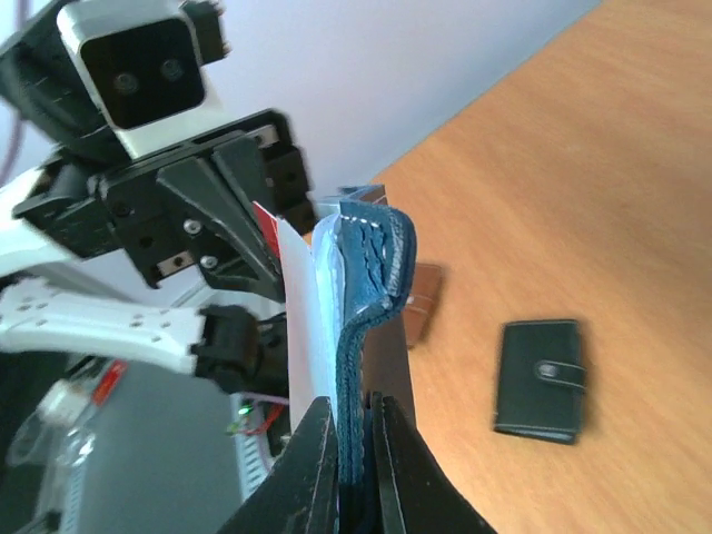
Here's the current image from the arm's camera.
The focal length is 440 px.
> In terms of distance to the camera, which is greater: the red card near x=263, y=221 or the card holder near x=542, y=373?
The card holder, I'd say.
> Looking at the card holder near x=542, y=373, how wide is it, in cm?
Something like 7.3 cm.
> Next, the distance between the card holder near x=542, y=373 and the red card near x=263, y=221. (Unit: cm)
roughly 32.2 cm
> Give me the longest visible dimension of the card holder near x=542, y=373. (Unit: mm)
I'd guess 106 mm.
